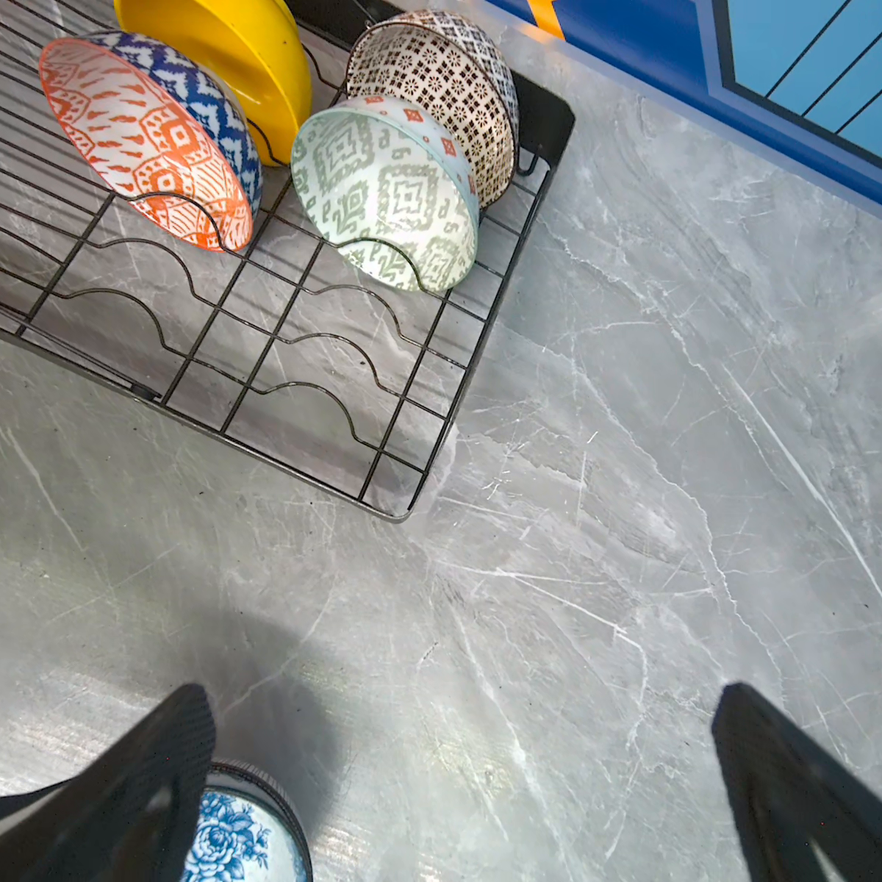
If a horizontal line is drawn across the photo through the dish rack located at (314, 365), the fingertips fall below it.
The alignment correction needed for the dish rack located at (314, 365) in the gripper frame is 0.101 metres left and 0.028 metres down.
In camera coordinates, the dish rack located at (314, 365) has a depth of 0.333 metres.
